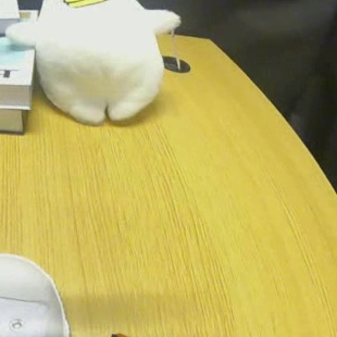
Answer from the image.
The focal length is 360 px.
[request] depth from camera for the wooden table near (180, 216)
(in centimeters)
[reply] 34.6cm
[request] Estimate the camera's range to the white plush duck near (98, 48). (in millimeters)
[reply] 349mm
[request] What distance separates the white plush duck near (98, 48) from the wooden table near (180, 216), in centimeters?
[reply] 20.9cm
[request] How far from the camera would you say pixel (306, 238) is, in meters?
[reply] 0.384m
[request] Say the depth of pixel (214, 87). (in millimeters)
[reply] 559mm
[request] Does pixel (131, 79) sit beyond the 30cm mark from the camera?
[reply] yep
